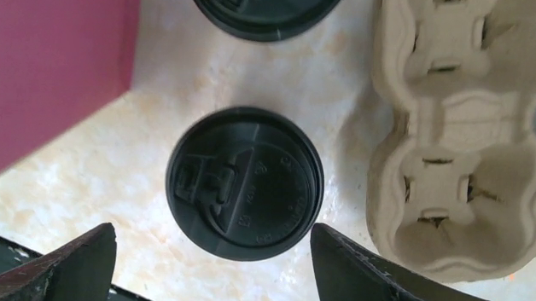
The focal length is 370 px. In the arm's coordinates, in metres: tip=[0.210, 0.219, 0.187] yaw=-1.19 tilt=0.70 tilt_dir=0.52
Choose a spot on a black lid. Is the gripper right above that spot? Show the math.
Black lid: at (244, 182)
Spot straight below the gripper: (227, 196)
Offset right in the image: about 0.010 m
Offset up in the image: about 0.008 m
Image right, in the arm's axes = (cos(yaw), sin(yaw)) = (cos(-1.19), sin(-1.19)) = (0.372, -0.928)
Image up, in the arm's axes = (-sin(yaw), cos(yaw)) = (0.928, 0.372)
Move = offset right * image right + offset up * image up = 0.010 * (0.372, -0.928) + 0.008 * (0.928, 0.372) = (0.011, -0.006) m
Target = tip + move = (0.210, 0.219) + (0.011, -0.006) = (0.221, 0.213) m
Distance to move = sqrt(0.011^2 + (-0.006)^2) = 0.013 m
Lined up (within 0.02 m)? 0.013 < 0.02, so yes
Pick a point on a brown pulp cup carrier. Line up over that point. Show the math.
Brown pulp cup carrier: at (477, 34)
Spot straight below the gripper: (227, 196)
Offset right in the image: about 0.161 m
Offset up in the image: about 0.098 m
Image right, in the arm's axes = (cos(yaw), sin(yaw)) = (cos(-1.19), sin(-1.19)) = (0.372, -0.928)
Image up, in the arm's axes = (-sin(yaw), cos(yaw)) = (0.928, 0.372)
Move = offset right * image right + offset up * image up = 0.161 * (0.372, -0.928) + 0.098 * (0.928, 0.372) = (0.151, -0.113) m
Target = tip + move = (0.210, 0.219) + (0.151, -0.113) = (0.361, 0.106) m
Distance to move = sqrt(0.151^2 + (-0.113)^2) = 0.189 m
Lined up already (within 0.02 m)? 0.189 >= 0.02, so no
